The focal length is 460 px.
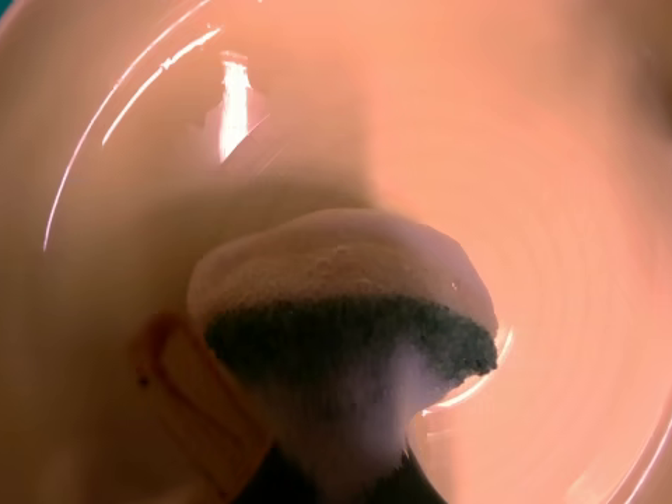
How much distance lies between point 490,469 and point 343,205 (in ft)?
0.252

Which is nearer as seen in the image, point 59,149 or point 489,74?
point 59,149

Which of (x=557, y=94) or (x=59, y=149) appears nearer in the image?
(x=59, y=149)

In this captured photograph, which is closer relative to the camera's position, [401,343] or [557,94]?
[401,343]

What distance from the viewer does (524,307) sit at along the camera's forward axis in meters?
0.116

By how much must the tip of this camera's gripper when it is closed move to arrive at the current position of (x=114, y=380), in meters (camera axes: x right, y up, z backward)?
(-0.046, 0.007, 0.000)

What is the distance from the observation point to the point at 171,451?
3.76 inches

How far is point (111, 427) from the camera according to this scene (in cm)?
9.5

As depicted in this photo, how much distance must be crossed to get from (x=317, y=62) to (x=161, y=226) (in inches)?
1.92

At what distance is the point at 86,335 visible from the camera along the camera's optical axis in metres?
0.094

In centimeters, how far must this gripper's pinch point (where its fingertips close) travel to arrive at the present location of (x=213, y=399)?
2.6

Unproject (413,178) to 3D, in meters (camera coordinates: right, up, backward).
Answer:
(0.018, 0.017, -0.108)

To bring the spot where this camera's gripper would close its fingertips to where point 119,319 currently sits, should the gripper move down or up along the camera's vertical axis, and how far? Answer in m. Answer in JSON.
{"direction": "up", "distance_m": 0.020}

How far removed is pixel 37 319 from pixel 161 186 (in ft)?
0.119

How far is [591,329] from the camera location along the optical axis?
123 millimetres

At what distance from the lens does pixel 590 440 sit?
0.409 feet

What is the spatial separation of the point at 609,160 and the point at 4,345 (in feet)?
0.480

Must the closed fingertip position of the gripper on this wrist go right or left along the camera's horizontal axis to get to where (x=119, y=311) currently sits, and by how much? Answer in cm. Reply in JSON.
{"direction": "left", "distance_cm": 4.5}

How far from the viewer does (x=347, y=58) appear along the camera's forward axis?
0.101 m

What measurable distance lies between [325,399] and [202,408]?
0.118 ft

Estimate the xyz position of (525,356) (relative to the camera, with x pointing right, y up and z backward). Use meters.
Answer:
(0.049, -0.027, -0.116)

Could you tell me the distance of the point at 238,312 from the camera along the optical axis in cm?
7.9

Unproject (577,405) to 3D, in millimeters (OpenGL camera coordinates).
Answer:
(66, -42, -123)

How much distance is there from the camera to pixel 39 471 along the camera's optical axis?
0.091 metres
